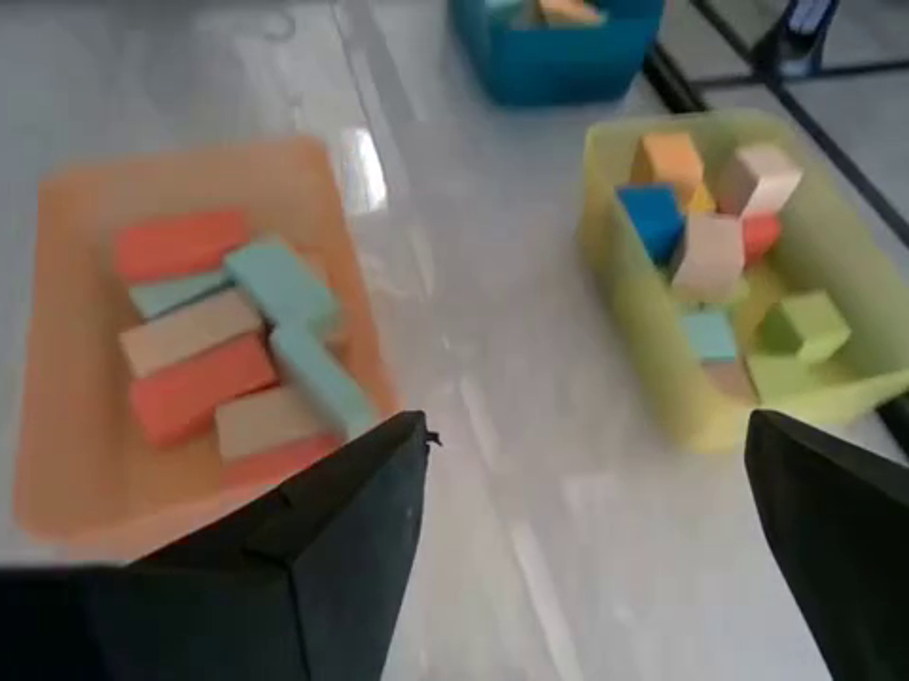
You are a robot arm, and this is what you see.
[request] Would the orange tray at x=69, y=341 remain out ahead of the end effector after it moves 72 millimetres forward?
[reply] Yes
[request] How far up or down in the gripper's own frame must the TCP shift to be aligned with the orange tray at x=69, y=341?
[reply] Down by 34 millimetres
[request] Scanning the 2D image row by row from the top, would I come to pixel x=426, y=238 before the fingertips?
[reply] Yes
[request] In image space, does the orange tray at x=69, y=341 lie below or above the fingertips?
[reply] Above
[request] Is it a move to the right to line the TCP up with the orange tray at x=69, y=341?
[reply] No
